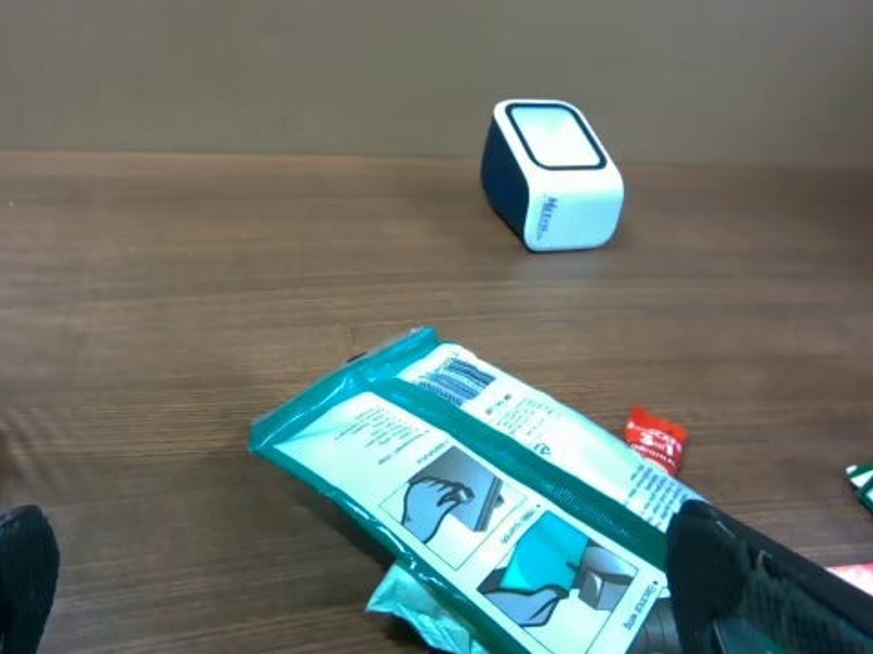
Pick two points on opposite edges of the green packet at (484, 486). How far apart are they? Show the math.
True size ≈ 16.9 cm
Opposite edges: (345, 367), (645, 623)
Size in pixels = √((645 - 345)² + (623 - 367)²) = 394 px
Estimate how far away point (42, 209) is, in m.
0.476
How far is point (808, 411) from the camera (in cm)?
36.7
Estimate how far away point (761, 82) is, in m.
0.634
